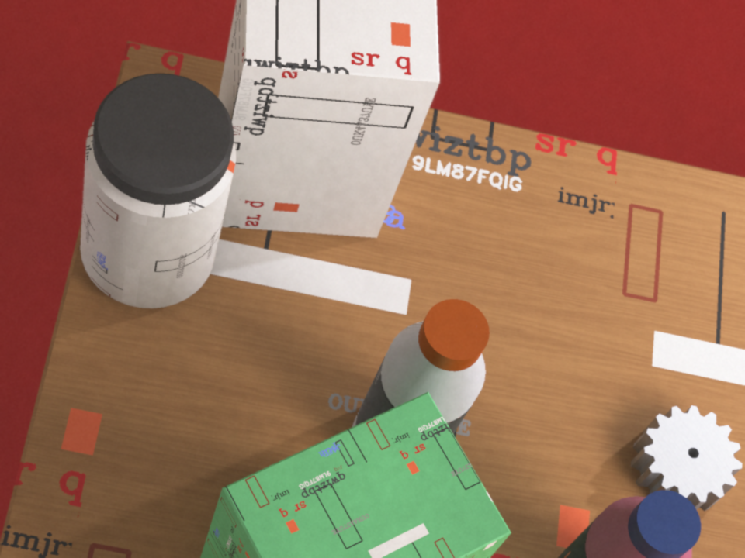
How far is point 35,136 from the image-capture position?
5.501 ft

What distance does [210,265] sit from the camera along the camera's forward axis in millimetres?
863

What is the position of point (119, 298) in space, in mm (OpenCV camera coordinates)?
(-131, 10, 856)

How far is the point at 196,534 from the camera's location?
819 millimetres

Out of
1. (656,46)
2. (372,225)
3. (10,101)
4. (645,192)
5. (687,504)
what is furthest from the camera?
(656,46)

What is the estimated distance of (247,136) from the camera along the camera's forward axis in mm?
811

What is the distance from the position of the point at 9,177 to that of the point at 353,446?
41.26 inches

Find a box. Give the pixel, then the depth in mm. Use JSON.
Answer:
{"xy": [325, 109], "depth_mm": 790}

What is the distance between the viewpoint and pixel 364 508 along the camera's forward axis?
2.194ft

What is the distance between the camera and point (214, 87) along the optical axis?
0.94 metres

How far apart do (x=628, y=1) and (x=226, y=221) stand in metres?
1.11

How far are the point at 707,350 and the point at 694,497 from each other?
98 millimetres

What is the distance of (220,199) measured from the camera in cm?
78.8

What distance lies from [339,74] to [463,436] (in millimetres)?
216

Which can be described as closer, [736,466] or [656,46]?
[736,466]

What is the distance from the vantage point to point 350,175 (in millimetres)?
848

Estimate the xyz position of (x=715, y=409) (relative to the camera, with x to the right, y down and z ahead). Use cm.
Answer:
(18.8, 7.2, 90.3)

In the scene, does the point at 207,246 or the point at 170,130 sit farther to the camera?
the point at 207,246
